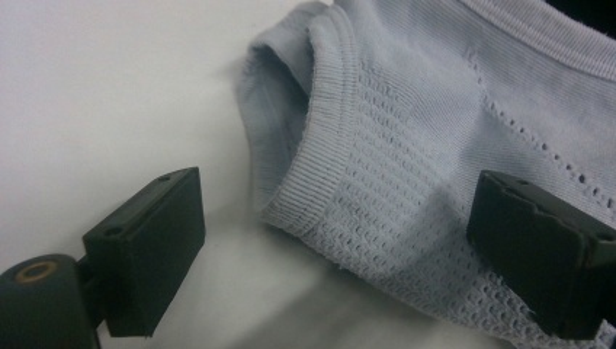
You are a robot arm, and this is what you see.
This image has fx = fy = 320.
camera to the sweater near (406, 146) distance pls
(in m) 0.104 meters
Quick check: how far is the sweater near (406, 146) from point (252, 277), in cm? 6.5 centimeters
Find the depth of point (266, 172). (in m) 0.121 meters
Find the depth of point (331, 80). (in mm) 98 millimeters
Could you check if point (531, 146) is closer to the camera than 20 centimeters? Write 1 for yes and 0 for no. 1
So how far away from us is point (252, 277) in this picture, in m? 0.100 meters
